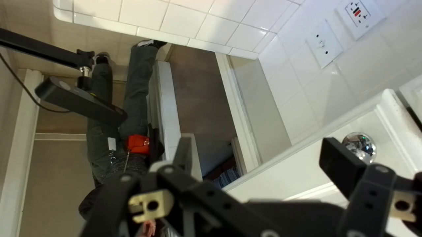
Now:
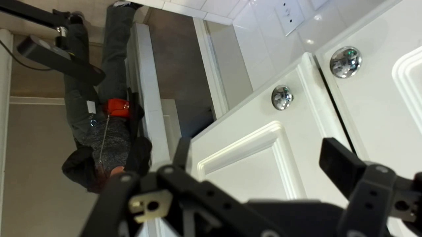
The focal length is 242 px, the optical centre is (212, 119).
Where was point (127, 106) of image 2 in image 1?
[147, 142]
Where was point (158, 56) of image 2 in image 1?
[178, 91]
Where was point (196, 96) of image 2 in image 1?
[216, 130]
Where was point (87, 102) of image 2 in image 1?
[108, 138]
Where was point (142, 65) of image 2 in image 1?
[163, 101]
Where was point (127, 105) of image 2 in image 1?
[147, 141]
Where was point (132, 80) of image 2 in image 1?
[153, 116]
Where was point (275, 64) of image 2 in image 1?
[310, 99]
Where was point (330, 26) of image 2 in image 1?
[376, 56]
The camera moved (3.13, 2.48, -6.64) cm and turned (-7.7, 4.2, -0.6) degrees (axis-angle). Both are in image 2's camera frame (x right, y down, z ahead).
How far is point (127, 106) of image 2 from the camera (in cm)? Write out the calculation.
Match in image 1: (147, 142)
Lens distortion: small
Without the rotation = (147, 142) rotated by (7.7, -4.2, 0.6) degrees = (128, 109)
Shift in y = 109 - 106 = 3 px, too small to triangulate
Depth ≈ 180.7 cm
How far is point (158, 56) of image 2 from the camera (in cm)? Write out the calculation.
Match in image 1: (178, 91)
Lens distortion: small
Without the rotation = (178, 91) rotated by (7.7, -4.2, 0.6) degrees = (159, 56)
Shift in x = 159 - 158 = 1 px, too small to triangulate
Depth ≈ 261.5 cm
